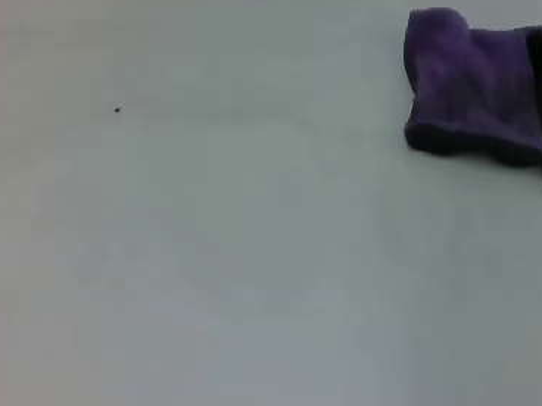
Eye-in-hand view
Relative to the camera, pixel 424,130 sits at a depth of 54.9 centimeters.
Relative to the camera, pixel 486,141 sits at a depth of 53.7 centimeters.
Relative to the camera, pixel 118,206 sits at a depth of 56.4 centimeters.
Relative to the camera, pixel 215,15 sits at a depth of 64.2 centimeters.
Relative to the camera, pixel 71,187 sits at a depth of 57.4 centimeters.
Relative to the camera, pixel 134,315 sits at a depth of 52.3 centimeters.
